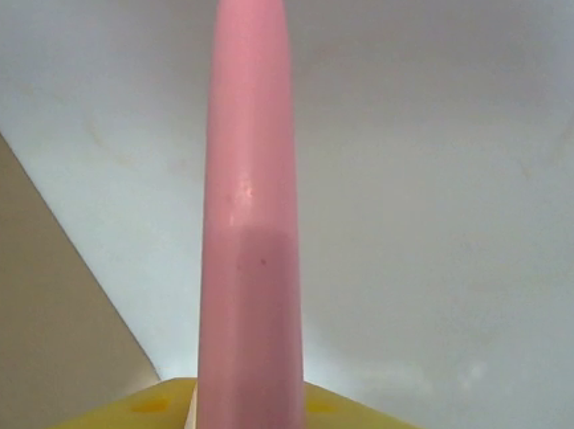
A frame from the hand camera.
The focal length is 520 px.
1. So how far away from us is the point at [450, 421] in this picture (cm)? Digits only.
24
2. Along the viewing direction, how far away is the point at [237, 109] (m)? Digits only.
0.07
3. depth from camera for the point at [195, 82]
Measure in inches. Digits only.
9
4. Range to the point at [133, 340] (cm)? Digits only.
24
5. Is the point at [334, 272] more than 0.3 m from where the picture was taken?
no
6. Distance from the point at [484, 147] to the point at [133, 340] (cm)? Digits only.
18
